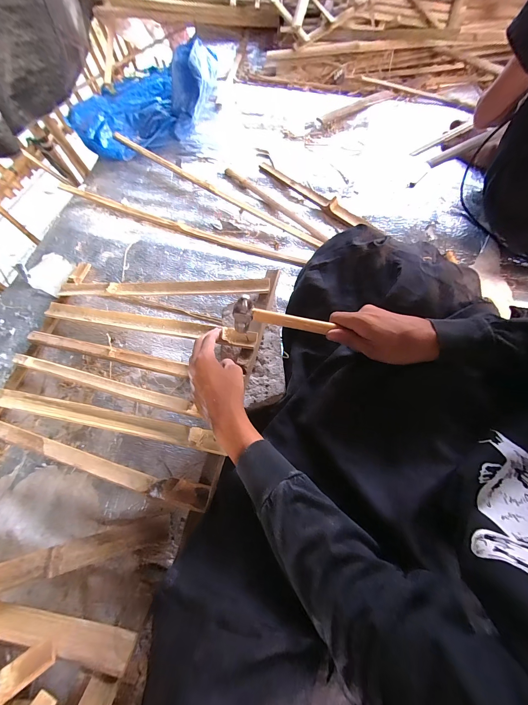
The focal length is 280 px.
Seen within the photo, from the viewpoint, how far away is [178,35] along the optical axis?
1.45 metres

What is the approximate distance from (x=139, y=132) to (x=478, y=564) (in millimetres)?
1209

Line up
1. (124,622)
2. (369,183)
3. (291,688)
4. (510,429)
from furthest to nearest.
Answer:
(369,183)
(124,622)
(510,429)
(291,688)

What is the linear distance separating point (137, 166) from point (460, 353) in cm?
99.3

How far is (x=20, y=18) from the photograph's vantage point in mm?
889

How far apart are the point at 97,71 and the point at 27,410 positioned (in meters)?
1.73

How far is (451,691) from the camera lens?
16.9cm

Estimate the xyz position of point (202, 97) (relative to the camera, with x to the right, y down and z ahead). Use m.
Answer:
(-0.184, -0.768, 0.830)

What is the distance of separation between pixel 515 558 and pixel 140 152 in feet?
3.72

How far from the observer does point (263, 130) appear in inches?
35.62

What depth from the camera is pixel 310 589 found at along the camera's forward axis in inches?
10.24

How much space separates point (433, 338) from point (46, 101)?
154.9cm

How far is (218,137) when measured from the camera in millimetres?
895

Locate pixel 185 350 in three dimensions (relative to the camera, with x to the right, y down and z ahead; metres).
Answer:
(-0.172, -0.005, 0.603)

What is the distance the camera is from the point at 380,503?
32.3 centimetres

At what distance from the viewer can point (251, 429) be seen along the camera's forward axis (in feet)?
1.24

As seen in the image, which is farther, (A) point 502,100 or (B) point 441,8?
(B) point 441,8

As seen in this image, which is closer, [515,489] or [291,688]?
[291,688]

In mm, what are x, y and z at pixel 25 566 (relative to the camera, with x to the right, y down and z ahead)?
(-350, 313, 404)

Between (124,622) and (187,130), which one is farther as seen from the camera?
(187,130)

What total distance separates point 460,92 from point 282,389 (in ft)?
4.20

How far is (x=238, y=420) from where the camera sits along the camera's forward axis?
380 millimetres

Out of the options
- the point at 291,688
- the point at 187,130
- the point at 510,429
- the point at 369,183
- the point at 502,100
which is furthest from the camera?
the point at 187,130
